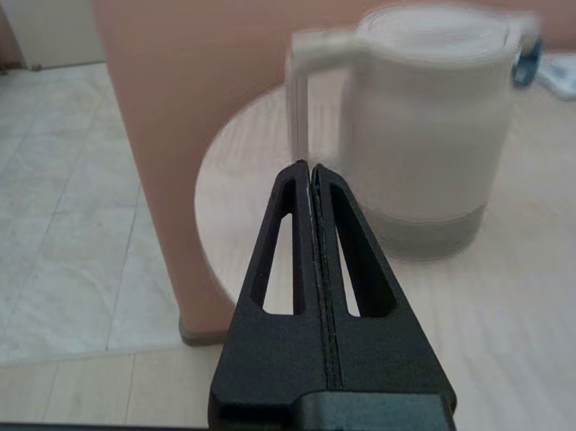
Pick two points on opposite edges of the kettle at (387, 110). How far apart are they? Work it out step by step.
True size ≈ 17.9 cm
Endpoints: (286, 79), (502, 145)
Size in pixels = √((502 - 286)² + (145 - 79)²) = 226 px
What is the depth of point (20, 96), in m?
2.38
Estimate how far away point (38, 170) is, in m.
1.88
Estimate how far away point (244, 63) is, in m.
0.74
